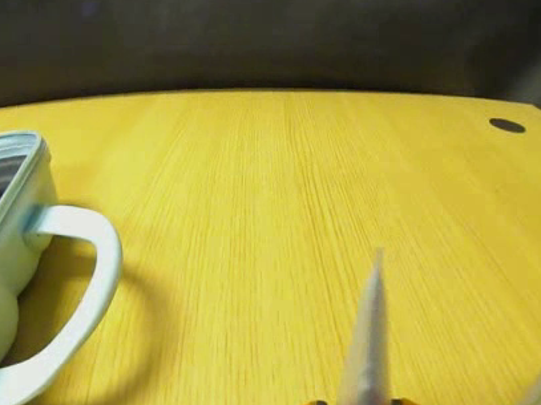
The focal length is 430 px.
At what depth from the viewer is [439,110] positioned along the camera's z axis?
0.552 meters

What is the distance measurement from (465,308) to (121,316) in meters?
0.199

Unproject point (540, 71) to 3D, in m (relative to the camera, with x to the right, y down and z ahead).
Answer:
(0.435, -0.264, 0.576)

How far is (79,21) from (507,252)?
0.641 m

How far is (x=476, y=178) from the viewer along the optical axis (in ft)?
1.214

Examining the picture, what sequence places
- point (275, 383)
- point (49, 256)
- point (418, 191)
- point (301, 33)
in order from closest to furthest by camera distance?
1. point (275, 383)
2. point (49, 256)
3. point (418, 191)
4. point (301, 33)

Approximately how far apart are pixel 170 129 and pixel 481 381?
426 millimetres

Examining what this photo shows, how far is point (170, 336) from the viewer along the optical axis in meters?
0.210

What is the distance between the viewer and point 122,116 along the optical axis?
53.5cm

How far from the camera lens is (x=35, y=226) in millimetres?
228

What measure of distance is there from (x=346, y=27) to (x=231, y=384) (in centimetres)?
55.2

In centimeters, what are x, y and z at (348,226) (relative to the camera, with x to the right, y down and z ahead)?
(5.6, 1.9, 29.8)

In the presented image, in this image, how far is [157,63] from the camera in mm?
595

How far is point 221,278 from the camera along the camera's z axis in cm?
25.2

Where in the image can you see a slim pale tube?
(363, 372)

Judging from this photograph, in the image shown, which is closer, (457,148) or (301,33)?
(457,148)

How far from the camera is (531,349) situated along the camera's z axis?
0.186 metres

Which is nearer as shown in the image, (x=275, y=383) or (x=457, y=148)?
(x=275, y=383)
